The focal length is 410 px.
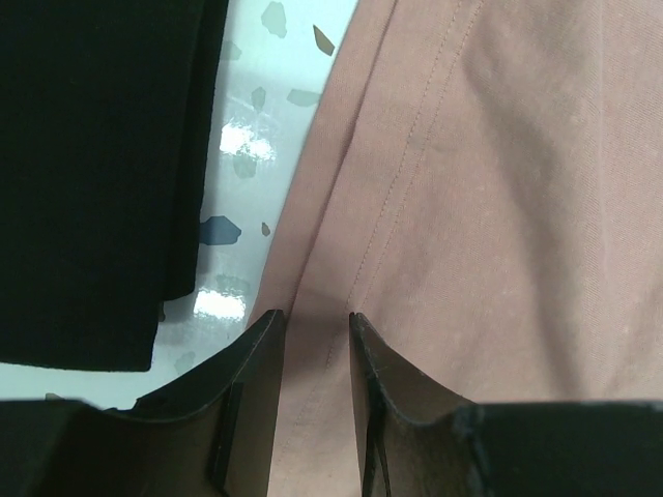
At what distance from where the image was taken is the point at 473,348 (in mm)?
160

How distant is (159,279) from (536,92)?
5.47 inches

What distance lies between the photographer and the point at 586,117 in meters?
0.14

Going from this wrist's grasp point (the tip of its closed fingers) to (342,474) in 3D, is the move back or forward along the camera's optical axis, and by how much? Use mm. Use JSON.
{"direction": "forward", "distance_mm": 21}

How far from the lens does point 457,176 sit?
14.6 centimetres

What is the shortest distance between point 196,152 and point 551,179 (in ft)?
0.40

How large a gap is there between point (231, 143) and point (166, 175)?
0.03 m

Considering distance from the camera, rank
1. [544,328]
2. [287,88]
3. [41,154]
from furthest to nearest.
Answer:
[544,328]
[287,88]
[41,154]

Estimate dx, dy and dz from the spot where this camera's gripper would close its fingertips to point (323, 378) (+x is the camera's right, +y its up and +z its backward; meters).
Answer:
(0.002, -0.025, -0.011)

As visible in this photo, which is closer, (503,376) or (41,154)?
(41,154)

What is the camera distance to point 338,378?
0.16 meters

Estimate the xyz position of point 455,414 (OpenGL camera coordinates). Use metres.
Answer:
(0.010, -0.014, -0.035)

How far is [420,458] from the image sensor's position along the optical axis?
47 mm

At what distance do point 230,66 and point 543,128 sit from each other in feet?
0.36

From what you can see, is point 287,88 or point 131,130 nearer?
point 131,130

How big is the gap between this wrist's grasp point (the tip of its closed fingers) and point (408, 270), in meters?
0.04

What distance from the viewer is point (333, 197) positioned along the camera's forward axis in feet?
0.47

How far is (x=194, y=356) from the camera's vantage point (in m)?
0.16

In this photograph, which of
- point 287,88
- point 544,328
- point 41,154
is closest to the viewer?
point 41,154

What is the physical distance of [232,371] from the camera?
88 mm

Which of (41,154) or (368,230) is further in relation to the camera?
(368,230)

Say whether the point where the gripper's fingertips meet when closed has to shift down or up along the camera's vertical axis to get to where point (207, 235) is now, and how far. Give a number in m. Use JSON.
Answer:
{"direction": "up", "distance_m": 0.030}

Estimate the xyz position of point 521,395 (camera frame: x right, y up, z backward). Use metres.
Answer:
(0.076, -0.059, -0.166)

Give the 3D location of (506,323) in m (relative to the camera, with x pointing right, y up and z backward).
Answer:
(0.066, -0.028, -0.159)

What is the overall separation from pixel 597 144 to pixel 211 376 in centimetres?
14.7

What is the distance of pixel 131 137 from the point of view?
11.5cm

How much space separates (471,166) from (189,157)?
97 mm
